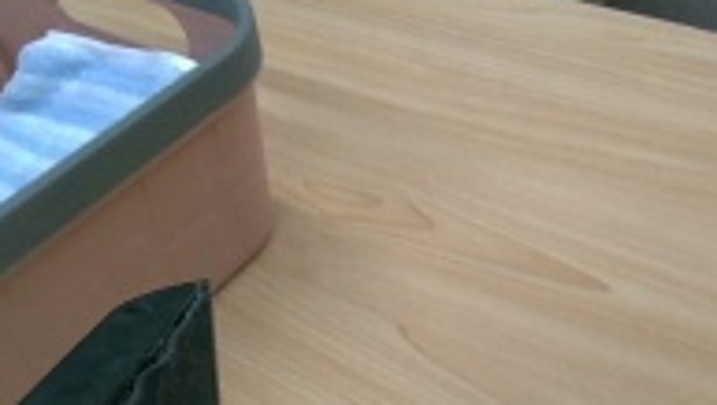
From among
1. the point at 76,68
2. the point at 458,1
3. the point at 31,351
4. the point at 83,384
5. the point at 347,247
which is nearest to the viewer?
the point at 83,384

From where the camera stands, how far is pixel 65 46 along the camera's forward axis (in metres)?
0.342

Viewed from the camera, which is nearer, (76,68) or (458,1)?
(76,68)

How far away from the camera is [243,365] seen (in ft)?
0.894

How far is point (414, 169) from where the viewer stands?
34.2 centimetres

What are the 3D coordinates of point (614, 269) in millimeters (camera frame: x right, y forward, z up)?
(93, 286, -24)

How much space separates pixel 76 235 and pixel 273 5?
10.47 inches

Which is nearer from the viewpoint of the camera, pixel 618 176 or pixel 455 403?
pixel 455 403

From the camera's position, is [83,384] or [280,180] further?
[280,180]

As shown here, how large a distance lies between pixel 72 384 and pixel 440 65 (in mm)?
345

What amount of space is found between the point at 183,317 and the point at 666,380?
0.203 m

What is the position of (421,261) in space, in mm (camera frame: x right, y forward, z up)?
(24, 300, -22)

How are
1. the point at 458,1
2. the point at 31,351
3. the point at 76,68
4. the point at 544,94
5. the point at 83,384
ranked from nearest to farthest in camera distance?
the point at 83,384 < the point at 31,351 < the point at 76,68 < the point at 544,94 < the point at 458,1

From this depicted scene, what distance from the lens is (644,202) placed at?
311mm

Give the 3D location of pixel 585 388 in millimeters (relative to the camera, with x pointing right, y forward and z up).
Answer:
(72, 248, -59)

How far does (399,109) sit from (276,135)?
0.057 m

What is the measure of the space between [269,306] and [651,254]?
5.55 inches

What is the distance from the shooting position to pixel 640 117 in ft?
1.155

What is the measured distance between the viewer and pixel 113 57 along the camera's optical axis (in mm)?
325

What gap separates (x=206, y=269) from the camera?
0.287 metres

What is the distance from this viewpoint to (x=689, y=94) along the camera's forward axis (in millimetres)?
361

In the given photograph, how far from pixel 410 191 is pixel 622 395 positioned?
0.124 m

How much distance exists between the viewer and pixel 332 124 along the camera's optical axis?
0.373 metres
